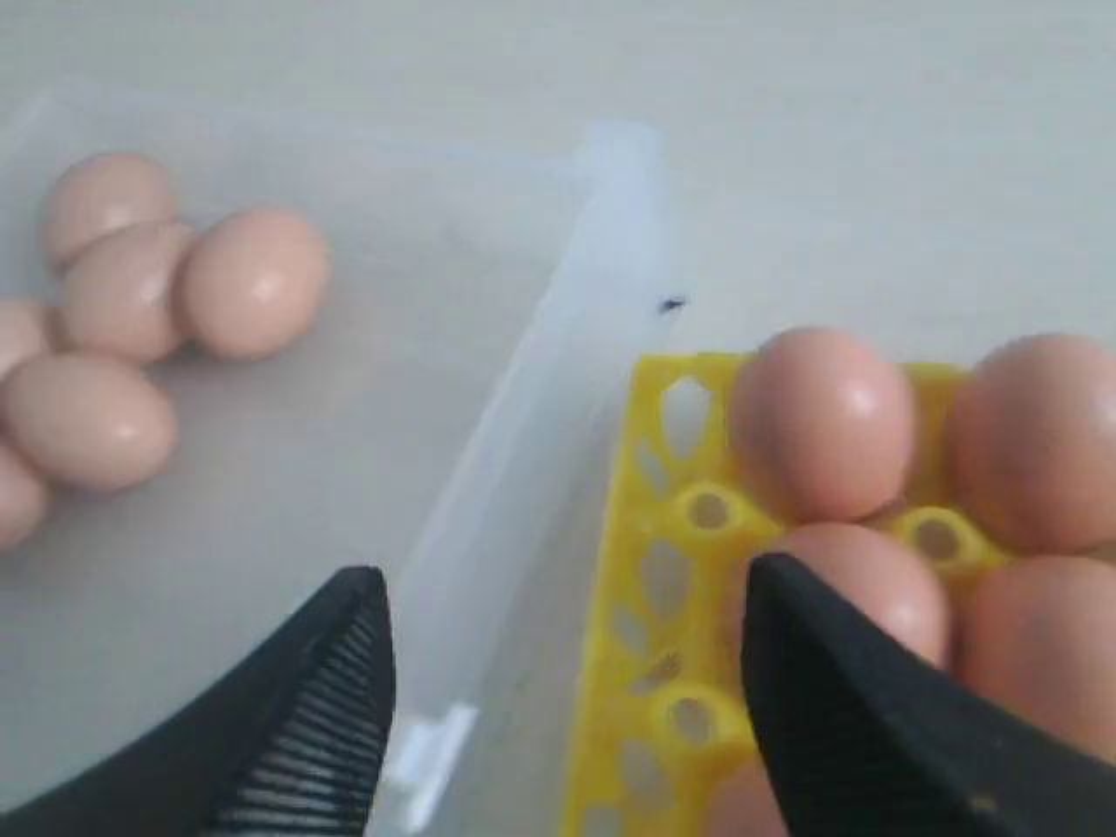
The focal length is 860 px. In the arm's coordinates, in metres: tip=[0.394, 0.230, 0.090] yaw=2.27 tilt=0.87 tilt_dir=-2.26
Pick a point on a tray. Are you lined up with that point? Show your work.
Tray: at (637, 574)
Going straight down, the gripper lands at: (627, 707)
Offset right in the image ≈ 0.003 m
Offset up in the image ≈ 0.030 m
Image right, in the arm's axes = (cos(yaw), sin(yaw)) = (cos(2.27), sin(2.27)) = (-0.644, 0.765)
Image up, in the arm's axes = (-sin(yaw), cos(yaw)) = (-0.765, -0.644)
Move = offset right × image right + offset up × image up = 0.003 × (-0.644, 0.765) + 0.030 × (-0.765, -0.644) = (-0.025, -0.017) m
New position = tip + move = (0.394, 0.230) + (-0.025, -0.017) = (0.369, 0.213) m
Length of the move = √((-0.025)² + (-0.017)²) = 0.030 m
Lined up (within 0.02 m)? 0.030 ≥ 0.02, so no
